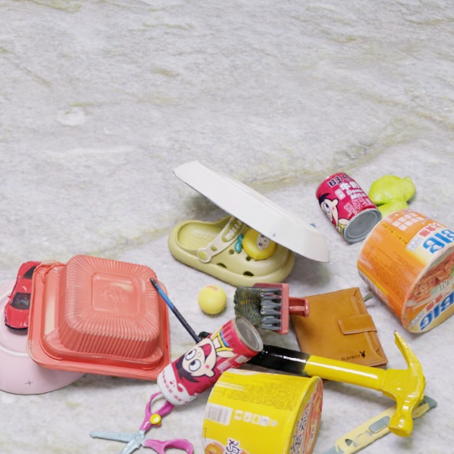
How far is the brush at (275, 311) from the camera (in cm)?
100.6
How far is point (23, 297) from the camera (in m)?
0.993
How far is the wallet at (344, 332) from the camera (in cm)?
103.8
